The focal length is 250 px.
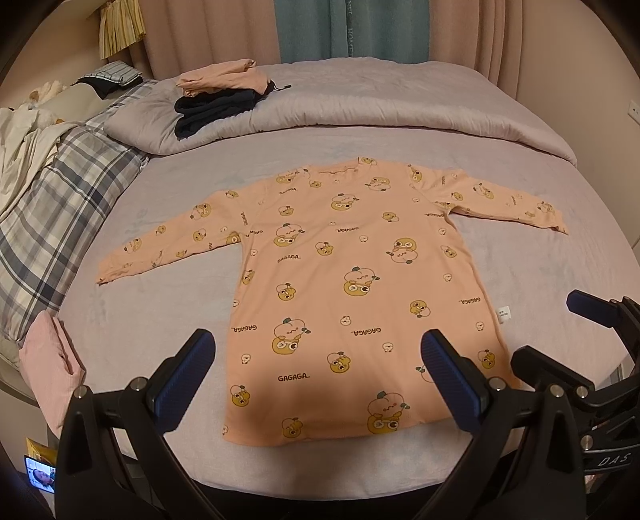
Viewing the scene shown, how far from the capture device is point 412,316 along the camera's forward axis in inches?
11.02

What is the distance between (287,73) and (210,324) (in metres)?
1.064

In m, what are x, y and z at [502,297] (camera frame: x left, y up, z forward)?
(-0.260, -0.052, 0.279)

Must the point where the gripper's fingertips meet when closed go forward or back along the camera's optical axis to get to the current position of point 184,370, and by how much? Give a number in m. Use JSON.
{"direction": "back", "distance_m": 0.052}

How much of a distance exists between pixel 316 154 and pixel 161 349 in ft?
1.616

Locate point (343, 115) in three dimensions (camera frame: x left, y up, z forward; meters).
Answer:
(-0.059, 0.390, 0.572)

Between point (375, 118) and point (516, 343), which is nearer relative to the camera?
point (516, 343)

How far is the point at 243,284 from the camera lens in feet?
1.065

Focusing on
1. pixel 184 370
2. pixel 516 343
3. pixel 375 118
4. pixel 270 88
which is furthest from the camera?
pixel 270 88

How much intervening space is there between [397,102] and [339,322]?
60.5cm

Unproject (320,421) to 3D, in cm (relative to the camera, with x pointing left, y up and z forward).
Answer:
(0.1, -16.5, 21.5)

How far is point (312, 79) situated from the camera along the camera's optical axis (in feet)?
2.505

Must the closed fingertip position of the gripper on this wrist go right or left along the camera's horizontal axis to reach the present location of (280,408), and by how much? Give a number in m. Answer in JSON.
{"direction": "left", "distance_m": 0.043}

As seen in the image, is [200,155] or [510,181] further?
[200,155]

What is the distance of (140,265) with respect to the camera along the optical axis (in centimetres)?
36.1

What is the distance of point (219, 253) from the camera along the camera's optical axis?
0.369 m

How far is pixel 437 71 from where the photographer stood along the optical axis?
0.852m

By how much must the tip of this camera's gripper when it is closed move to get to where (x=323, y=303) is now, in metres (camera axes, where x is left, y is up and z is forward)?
(-0.003, -0.017, 0.171)

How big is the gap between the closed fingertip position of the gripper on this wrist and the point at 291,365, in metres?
0.153

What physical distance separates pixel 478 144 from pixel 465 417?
2.438 ft

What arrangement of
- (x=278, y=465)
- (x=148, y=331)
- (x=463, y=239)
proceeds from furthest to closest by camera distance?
(x=463, y=239) → (x=148, y=331) → (x=278, y=465)

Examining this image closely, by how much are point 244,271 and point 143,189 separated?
0.471 m

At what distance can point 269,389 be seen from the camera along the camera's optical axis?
9.43 inches

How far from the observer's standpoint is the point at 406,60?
0.980m

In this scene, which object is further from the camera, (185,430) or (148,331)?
(148,331)

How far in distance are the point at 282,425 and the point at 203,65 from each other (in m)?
1.593

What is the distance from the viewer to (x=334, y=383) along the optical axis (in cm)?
24.1
